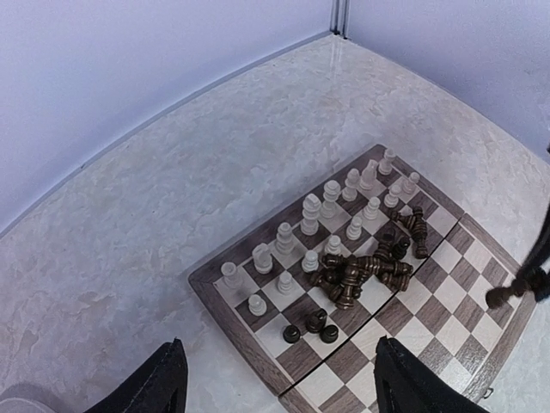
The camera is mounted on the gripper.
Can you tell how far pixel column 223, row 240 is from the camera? 33.6 centimeters
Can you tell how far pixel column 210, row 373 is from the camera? 25.7 centimeters
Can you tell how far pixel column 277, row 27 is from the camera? 55.3 centimeters
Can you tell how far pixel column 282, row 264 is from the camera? 29.2 centimeters
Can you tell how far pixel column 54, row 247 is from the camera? 33.4 centimeters
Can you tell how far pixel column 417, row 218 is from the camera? 29.7 centimeters
